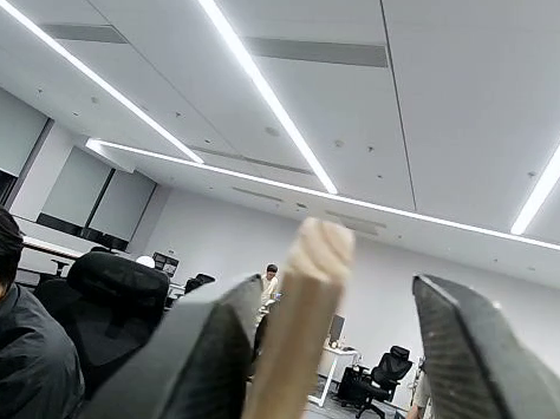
point column 311, row 377 vs point column 184, row 360 nearer: point column 184, row 360
point column 245, row 327 depth estimate: 3.2 in
point column 226, row 374 depth from viewpoint: 2.8 in
point column 189, row 313 to point column 226, row 374 straight line: 0.6 in
point column 189, row 313 camera depth: 2.8 in
